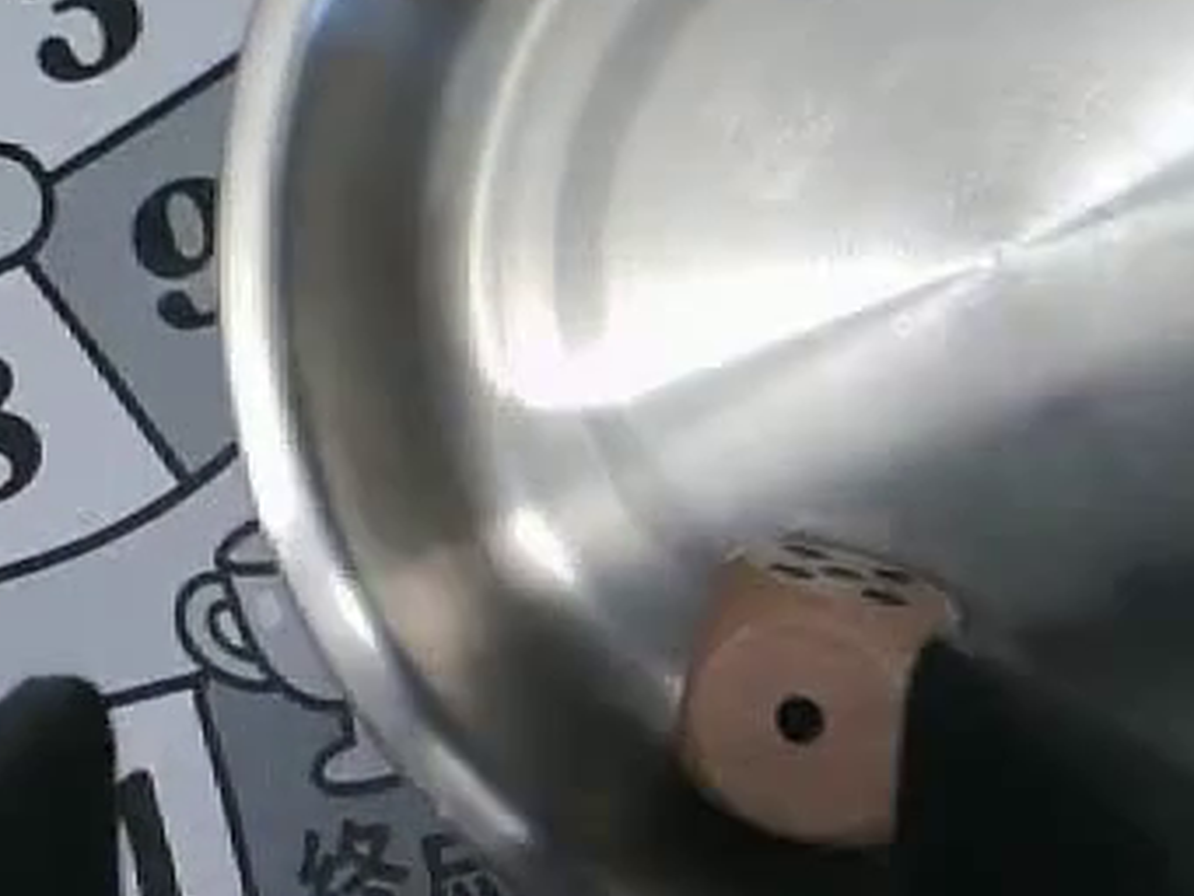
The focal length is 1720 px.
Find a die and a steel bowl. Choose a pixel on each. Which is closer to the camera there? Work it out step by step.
Die: at (817, 628), depth ≈ 19.9 cm
Steel bowl: at (926, 85), depth ≈ 22.4 cm
Compare the depths: 19.9 < 22.4
Closer: die
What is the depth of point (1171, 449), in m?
0.216
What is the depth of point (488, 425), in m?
0.236
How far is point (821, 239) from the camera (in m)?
0.228
